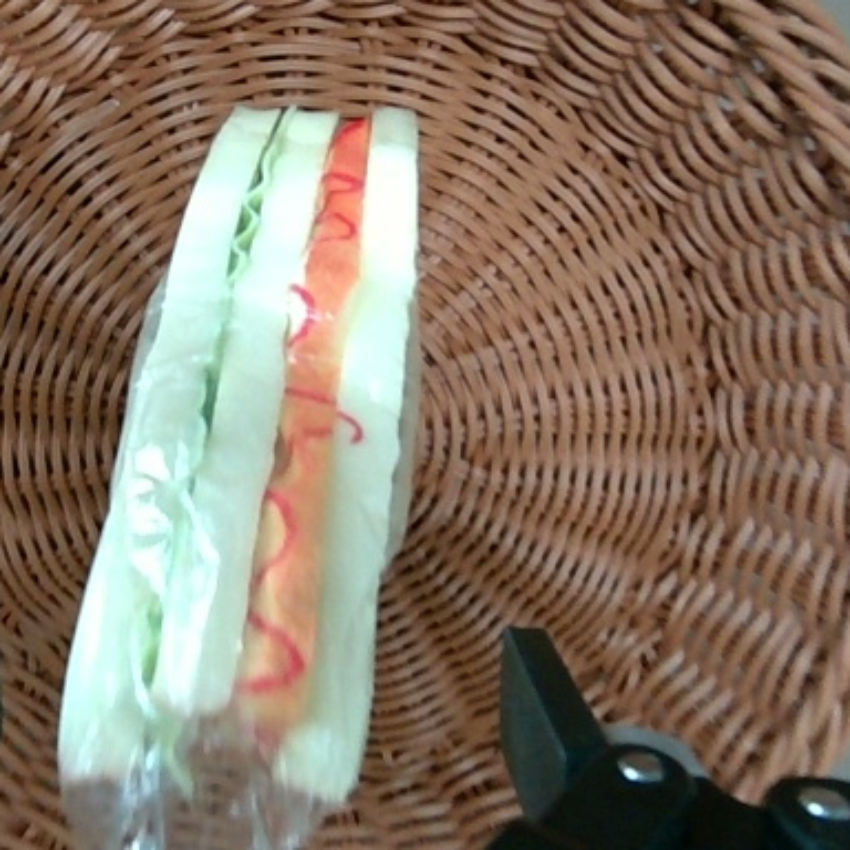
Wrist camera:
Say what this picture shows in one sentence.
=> A sandwich in clear plastic wrapping lies in a brown woven basket, with part of a black gripper at the bottom right.
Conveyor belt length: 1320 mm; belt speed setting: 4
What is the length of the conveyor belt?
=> The conveyor belt is 1320 mm long.
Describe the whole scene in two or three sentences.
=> The view looks down into a brown wicker basket that fills nearly the whole picture. On the left side lies a long sandwich in clear plastic, with pale bread, a green leafy layer and an orange filling with red squiggles. A black gripper part with shiny screws reaches in at the bottom right.
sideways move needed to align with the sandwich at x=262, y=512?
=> right 0.002 metres
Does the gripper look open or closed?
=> I can't tell for sure, because only one black finger is clearly in view.
